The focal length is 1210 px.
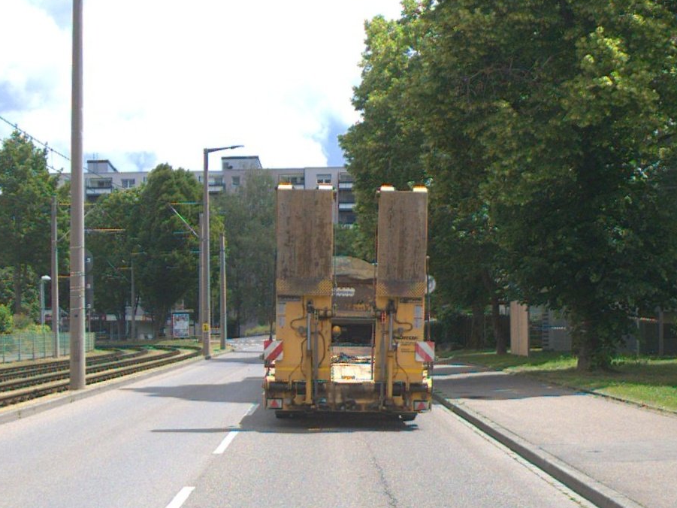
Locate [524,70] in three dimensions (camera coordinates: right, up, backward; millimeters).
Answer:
(4549, 4262, -29844)

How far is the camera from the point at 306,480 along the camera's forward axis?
478 inches

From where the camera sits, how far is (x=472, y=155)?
34043mm

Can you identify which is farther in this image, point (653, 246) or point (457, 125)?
point (457, 125)

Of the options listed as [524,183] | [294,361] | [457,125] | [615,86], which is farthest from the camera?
[457,125]

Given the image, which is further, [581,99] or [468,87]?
[468,87]

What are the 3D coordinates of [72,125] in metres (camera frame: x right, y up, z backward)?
(-6.12, 2.80, -28.21)

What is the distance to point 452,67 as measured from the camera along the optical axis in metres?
30.6

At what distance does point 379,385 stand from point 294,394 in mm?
1257

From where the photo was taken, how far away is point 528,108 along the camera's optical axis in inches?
1281

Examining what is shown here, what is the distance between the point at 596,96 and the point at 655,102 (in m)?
1.49

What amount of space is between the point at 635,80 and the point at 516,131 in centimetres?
368

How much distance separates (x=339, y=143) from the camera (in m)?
55.5

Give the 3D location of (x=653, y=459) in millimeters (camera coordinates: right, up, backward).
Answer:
(3324, -2071, -12690)

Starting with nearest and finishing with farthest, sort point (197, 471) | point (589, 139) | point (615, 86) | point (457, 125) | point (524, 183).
1. point (197, 471)
2. point (615, 86)
3. point (524, 183)
4. point (589, 139)
5. point (457, 125)

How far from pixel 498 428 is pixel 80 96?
1514 centimetres

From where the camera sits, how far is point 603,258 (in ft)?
97.3

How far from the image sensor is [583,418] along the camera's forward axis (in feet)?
59.8

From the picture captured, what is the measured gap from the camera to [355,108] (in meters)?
54.6

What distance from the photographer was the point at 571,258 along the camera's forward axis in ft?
97.6

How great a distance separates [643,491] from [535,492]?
1139 millimetres

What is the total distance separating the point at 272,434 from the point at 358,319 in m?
11.6

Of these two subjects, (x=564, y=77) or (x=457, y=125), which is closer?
(x=564, y=77)
